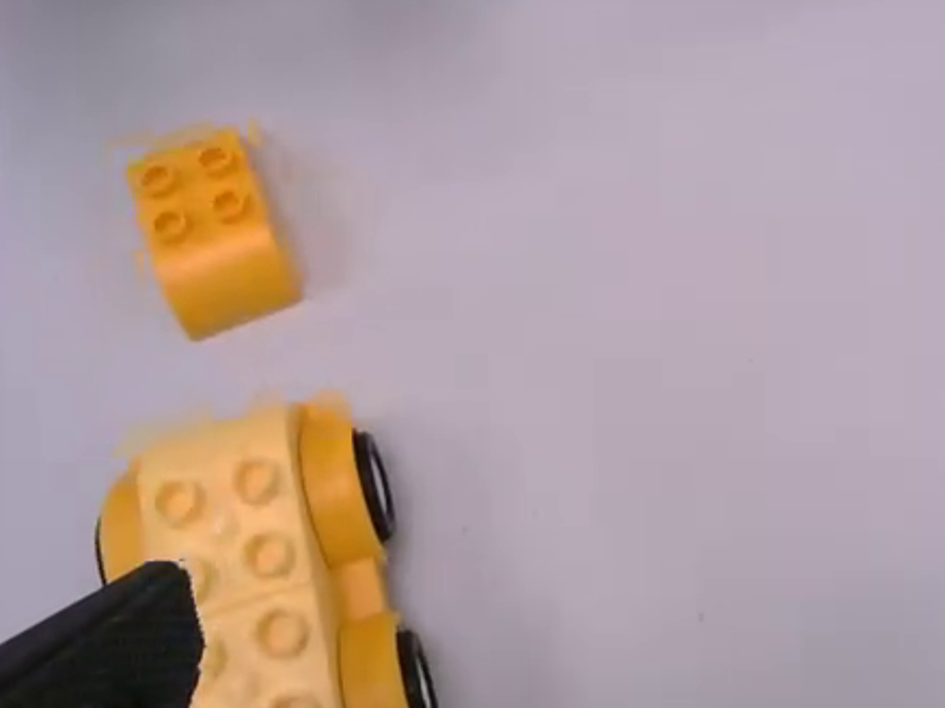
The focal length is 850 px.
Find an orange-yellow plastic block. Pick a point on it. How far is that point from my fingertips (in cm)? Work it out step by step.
Where the fingertips would meet: pixel (602, 605), depth ~ 9.5 cm
Orange-yellow plastic block: pixel (221, 262), depth ~ 22.7 cm
Ahead = object depth - fingertip depth = 22.7 - 9.5 = 13.2 cm
Right of the fingertips ~ -10.1 cm
Down from the fingertips ~ -4.4 cm
Total distance = sqrt(ahead**2 + right**2 + down**2) = sqrt(13.2**2 + (-10.1)**2 + (-4.4)**2) = 17.2 cm
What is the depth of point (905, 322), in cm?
25.0
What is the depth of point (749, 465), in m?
0.228
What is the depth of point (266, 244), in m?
0.229
